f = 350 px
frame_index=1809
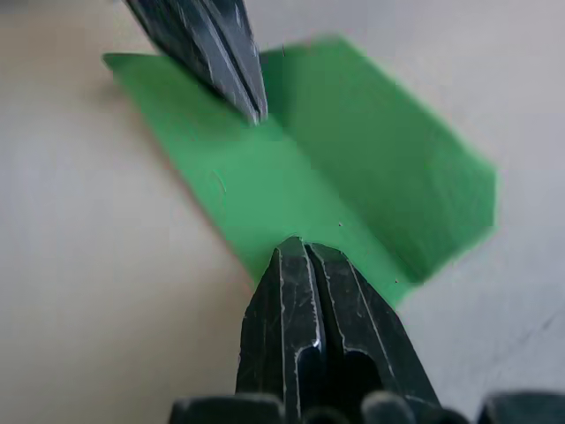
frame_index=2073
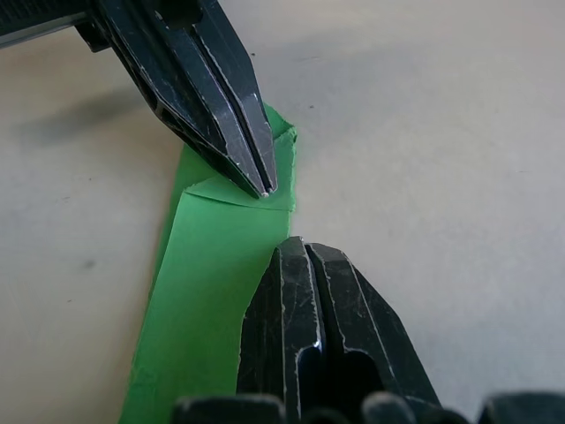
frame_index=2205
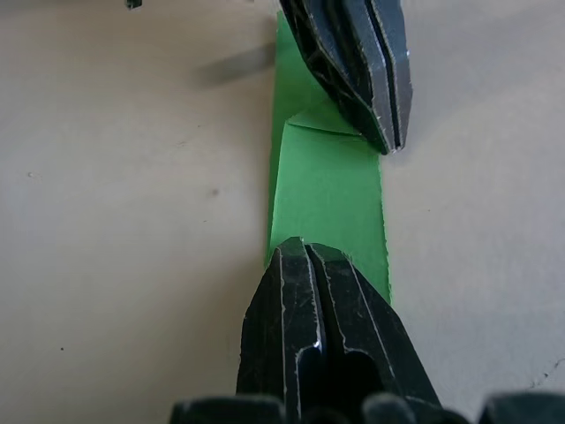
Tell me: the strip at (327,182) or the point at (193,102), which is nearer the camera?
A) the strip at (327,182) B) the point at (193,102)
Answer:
A
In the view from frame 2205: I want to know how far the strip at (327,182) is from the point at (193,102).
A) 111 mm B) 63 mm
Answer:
B
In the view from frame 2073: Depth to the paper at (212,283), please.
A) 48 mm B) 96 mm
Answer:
B
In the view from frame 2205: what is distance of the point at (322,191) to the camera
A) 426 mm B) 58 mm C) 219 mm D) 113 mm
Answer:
D
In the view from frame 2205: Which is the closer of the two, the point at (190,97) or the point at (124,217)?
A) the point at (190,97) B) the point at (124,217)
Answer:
B
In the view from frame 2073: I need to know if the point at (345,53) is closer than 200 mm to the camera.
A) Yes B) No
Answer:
A
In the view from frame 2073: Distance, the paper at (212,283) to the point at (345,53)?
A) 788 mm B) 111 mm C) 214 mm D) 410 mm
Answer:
B
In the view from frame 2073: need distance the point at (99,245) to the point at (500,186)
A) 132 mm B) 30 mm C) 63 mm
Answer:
A
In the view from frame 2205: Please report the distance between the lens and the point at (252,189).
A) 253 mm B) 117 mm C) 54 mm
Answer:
B
